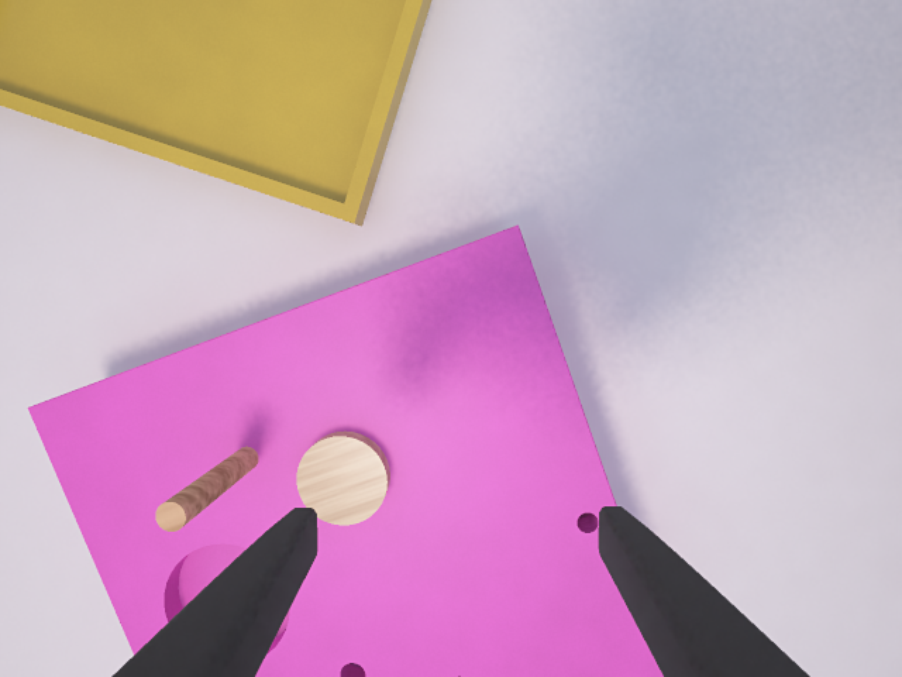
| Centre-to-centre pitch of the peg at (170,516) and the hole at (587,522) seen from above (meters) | 0.13 m |
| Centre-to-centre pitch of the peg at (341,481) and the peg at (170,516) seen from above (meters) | 0.04 m |
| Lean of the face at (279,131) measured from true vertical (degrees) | 90° |
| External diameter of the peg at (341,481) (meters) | 0.03 m |
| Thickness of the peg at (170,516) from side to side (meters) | 0.01 m |
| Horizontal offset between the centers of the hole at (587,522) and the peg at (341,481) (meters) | 0.09 m |
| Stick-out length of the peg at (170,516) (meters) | 0.05 m |
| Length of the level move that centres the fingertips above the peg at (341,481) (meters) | 0.05 m |
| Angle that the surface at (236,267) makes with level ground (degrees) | 0° |
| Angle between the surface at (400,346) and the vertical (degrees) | 90° |
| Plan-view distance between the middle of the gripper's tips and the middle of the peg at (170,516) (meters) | 0.08 m |
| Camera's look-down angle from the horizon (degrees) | 83° |
